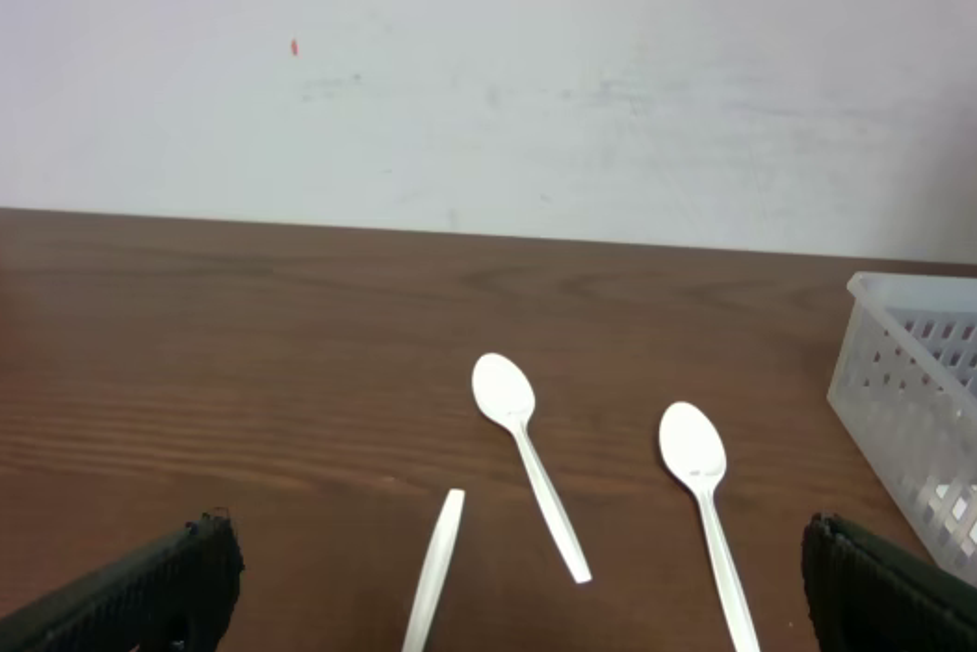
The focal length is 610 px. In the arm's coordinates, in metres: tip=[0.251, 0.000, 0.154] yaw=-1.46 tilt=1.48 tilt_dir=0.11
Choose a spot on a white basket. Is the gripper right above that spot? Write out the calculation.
White basket: at (966, 400)
Going straight down, the gripper lands: below the image
Gap right in the image: about 0.211 m
Gap up in the image: about 0.154 m
Image right, in the arm's axes = (cos(yaw), sin(yaw)) = (cos(-1.46), sin(-1.46)) = (0.111, -0.994)
Image up, in the arm's axes = (-sin(yaw), cos(yaw)) = (0.994, 0.111)
Move = gap right * image right + gap up * image up = 0.211 * (0.111, -0.994) + 0.154 * (0.994, 0.111) = (0.176, -0.193) m
Target = tip + move = (0.251, 0.000) + (0.176, -0.193) = (0.427, -0.193) m
Distance to move = sqrt(0.176^2 + (-0.193)^2) = 0.261 m
Lined up (within 0.02 m)? 0.261 >= 0.02, so no
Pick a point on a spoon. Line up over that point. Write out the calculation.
Spoon: at (690, 443)
Going straight down, the gripper lands: below the image
Gap right in the image: about 0.115 m
Gap up in the image: about 0.207 m
Image right, in the arm's axes = (cos(yaw), sin(yaw)) = (cos(-1.46), sin(-1.46)) = (0.111, -0.994)
Image up, in the arm's axes = (-sin(yaw), cos(yaw)) = (0.994, 0.111)
Move = gap right * image right + gap up * image up = 0.115 * (0.111, -0.994) + 0.207 * (0.994, 0.111) = (0.219, -0.091) m
Target = tip + move = (0.251, 0.000) + (0.219, -0.091) = (0.470, -0.091) m
Distance to move = sqrt(0.219^2 + (-0.091)^2) = 0.237 m
Lined up to begin with (within 0.02 m)? 0.237 >= 0.02, so no
